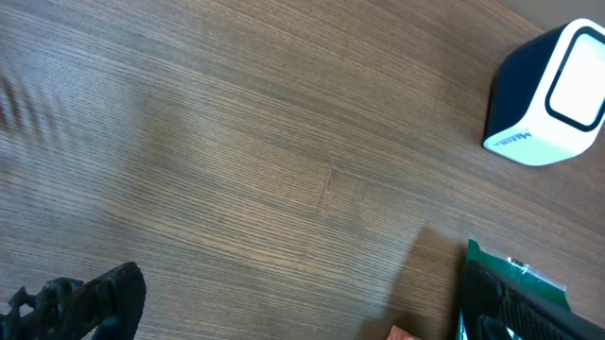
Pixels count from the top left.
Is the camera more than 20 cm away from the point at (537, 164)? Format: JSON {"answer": true}
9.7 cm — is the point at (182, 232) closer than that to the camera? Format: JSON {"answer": false}
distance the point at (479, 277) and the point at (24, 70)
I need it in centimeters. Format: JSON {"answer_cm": 30.6}
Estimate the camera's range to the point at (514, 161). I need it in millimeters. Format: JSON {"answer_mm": 351}
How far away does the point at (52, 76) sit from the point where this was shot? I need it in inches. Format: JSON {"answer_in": 8.9}
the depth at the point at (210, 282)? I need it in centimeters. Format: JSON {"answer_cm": 23.9}
